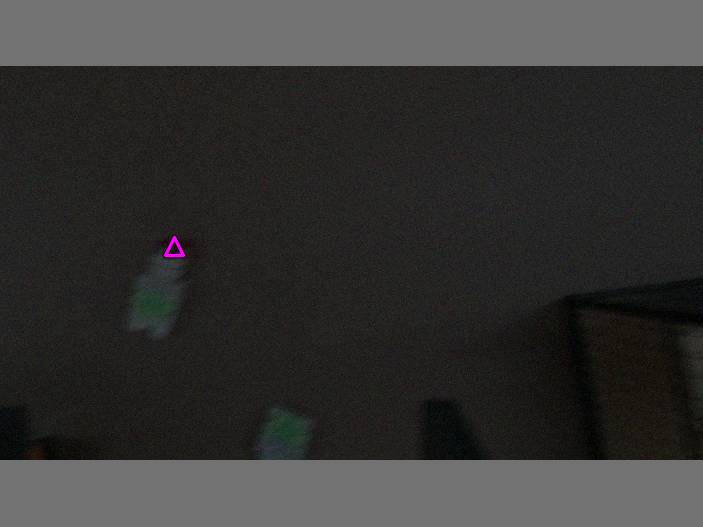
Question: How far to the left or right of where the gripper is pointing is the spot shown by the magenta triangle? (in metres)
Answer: 0.074 to the left

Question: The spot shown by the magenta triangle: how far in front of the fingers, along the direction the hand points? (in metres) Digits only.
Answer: 0.405

